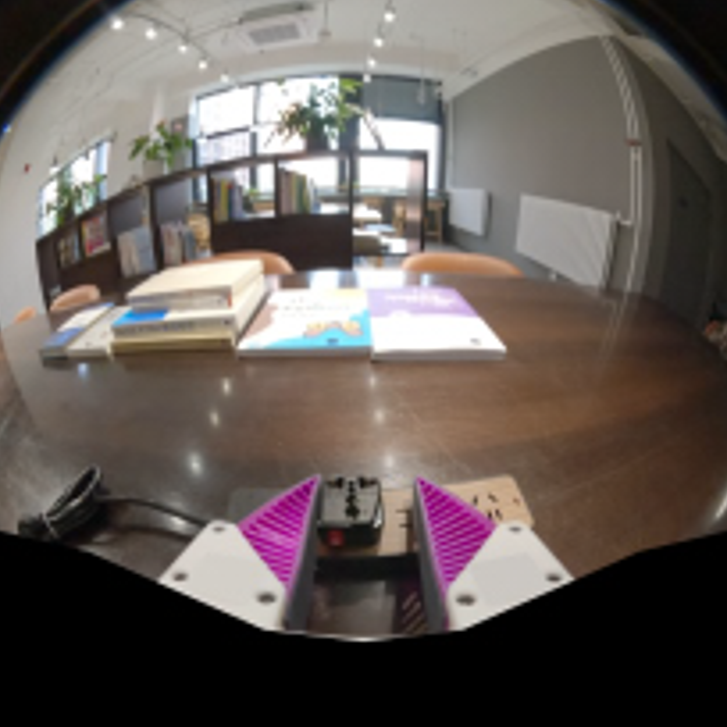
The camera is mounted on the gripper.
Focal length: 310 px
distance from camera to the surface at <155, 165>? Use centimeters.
Approx. 138.0 cm
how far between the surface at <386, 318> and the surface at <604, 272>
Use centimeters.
Approx. 251.6 cm
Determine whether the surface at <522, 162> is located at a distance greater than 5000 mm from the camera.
No
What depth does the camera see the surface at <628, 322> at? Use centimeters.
Approx. 60.0 cm
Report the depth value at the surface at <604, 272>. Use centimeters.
Approx. 192.2 cm
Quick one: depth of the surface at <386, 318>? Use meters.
Approx. 0.503 m
